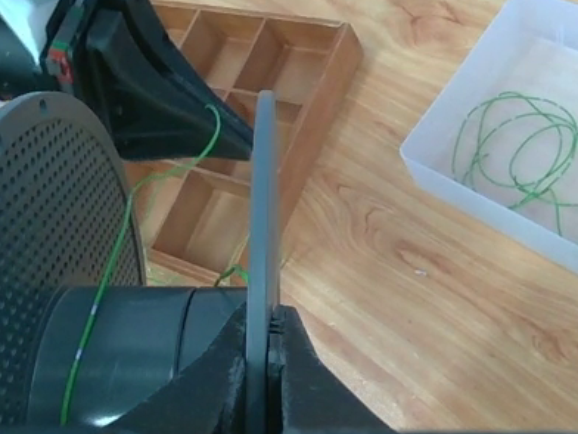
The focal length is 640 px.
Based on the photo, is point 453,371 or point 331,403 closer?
point 331,403

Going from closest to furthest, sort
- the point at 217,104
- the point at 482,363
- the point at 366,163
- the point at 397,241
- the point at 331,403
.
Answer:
the point at 331,403 < the point at 217,104 < the point at 482,363 < the point at 397,241 < the point at 366,163

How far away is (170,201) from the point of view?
633 mm

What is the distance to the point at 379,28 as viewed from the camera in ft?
2.041

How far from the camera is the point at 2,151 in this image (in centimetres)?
14.7

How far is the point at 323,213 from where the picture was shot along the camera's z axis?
1.859 feet

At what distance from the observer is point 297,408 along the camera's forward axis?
8.4 centimetres

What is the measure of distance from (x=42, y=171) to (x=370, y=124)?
0.447 meters

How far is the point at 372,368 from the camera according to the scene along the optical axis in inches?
19.47

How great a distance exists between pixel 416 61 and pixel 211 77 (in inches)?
8.55

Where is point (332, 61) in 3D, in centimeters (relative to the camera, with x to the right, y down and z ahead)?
(3.9, -13.9, 57.0)

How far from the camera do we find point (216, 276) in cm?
55.1

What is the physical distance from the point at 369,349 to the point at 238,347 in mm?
405

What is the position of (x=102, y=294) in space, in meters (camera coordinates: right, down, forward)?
(-0.053, 0.022, 0.180)

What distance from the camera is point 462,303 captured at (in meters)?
0.487

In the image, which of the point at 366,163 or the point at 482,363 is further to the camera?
the point at 366,163

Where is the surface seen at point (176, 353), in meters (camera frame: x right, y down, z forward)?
(-0.029, 0.036, 0.165)

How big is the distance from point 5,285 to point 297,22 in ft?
1.674

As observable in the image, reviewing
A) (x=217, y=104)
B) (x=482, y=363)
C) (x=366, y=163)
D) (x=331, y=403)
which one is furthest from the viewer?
(x=366, y=163)

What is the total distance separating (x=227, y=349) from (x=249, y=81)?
0.535 metres

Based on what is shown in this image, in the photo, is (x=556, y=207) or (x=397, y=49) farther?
(x=397, y=49)

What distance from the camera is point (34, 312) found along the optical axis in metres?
0.159

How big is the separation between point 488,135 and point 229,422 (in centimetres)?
48.7
